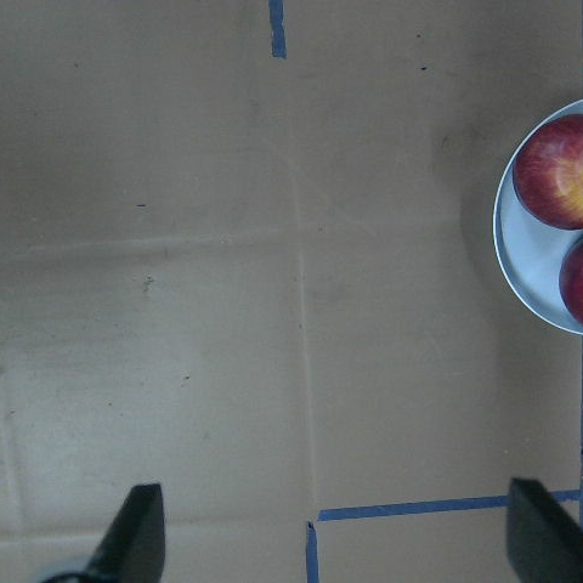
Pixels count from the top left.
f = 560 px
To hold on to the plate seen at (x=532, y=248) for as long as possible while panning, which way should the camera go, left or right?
Right.
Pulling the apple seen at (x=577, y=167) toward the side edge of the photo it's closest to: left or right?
Right.
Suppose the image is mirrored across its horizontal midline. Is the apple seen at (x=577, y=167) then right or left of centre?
Right.
